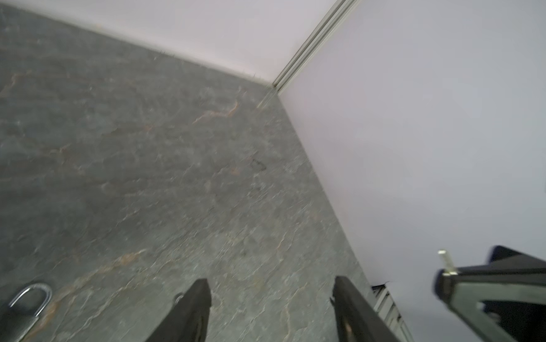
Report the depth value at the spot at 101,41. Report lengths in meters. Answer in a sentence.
From where the picture was taken, the spot at 101,41 is about 0.394 meters away.
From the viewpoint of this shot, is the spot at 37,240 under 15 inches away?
yes
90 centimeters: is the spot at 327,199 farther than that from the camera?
no
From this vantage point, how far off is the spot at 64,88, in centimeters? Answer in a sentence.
In this image, the depth of the spot at 64,88 is roughly 31.5 centimeters.
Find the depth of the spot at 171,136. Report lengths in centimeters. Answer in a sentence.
Along the camera's viewing axis, the spot at 171,136 is 39.5 centimeters out.
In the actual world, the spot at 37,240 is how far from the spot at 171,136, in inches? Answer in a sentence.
As the crow flies, the spot at 37,240 to the spot at 171,136 is 8.9 inches.
